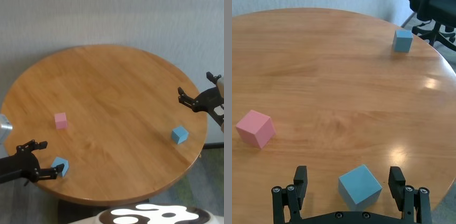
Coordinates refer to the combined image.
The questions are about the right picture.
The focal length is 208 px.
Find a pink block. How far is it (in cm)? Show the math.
Position in the image: (255, 128)
Edges: (243, 117), (269, 140)
Size in the image = √((269 − 243)² + (140 − 117)²) = 35 px
Real size ≈ 4.2 cm
Distance = focal length × real size / size in the image = 208 × 4.2 / 35 = 25.0 cm
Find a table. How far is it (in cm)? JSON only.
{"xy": [327, 70], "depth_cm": 36.7}
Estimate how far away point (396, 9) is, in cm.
175.2
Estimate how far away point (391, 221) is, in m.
0.10
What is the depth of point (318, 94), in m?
0.32
